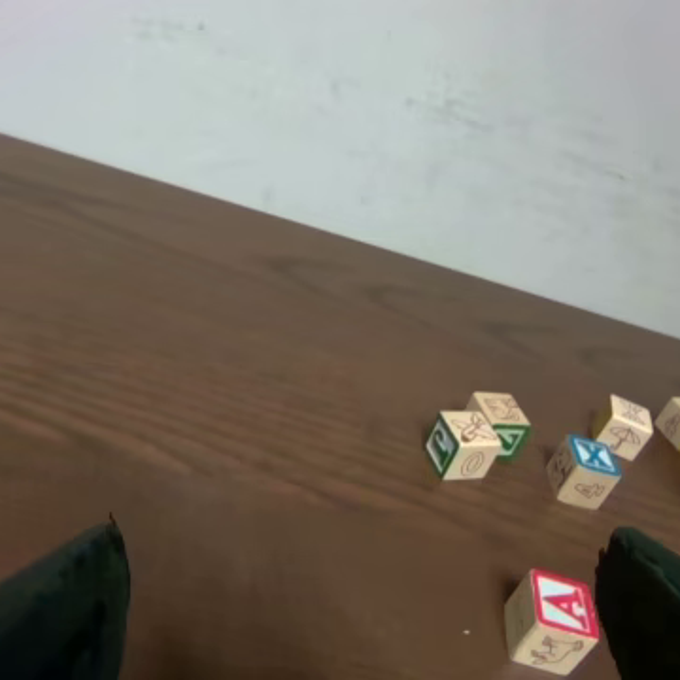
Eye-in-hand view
lateral move to align with the cube near x=622, y=427 = 0.177 m right
sideways alignment to the block near x=580, y=471 = 0.130 m right
tool tip to the cube near x=622, y=427 along axis = 0.283 m
